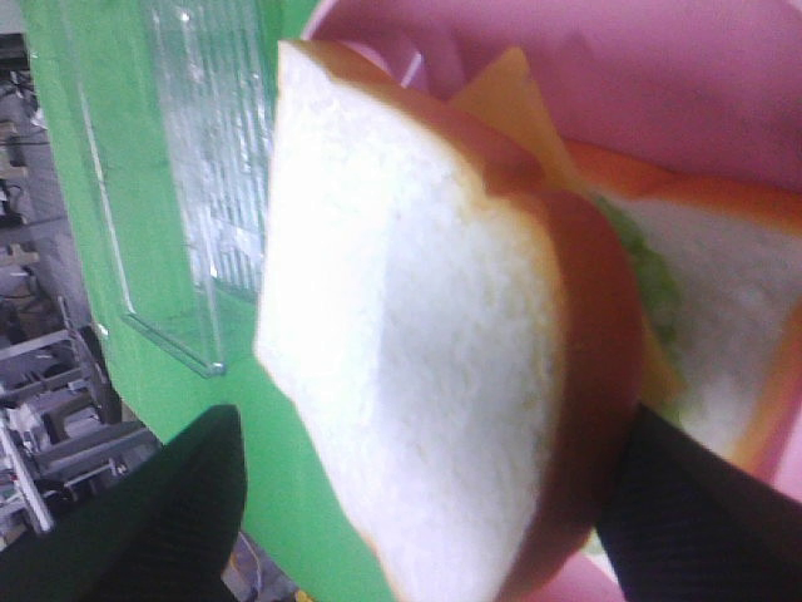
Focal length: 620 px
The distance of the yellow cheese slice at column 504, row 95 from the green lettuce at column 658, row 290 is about 5.6 centimeters.
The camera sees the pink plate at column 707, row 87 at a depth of 13.0 centimeters.
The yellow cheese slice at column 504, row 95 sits 14.6 centimeters from the camera.
